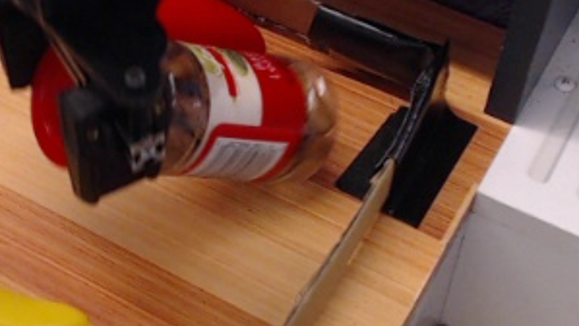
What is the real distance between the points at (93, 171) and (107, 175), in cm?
1.9
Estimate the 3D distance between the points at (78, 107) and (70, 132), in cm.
1.5
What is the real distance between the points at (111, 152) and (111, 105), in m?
0.02
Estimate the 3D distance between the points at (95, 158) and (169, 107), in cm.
2.4
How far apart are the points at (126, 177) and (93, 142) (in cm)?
3.9
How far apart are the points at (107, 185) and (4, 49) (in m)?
0.06
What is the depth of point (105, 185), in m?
0.35
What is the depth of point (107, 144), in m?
0.32
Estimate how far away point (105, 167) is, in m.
0.34
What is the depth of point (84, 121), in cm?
31.1
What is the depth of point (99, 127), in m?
0.31
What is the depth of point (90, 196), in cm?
34.6
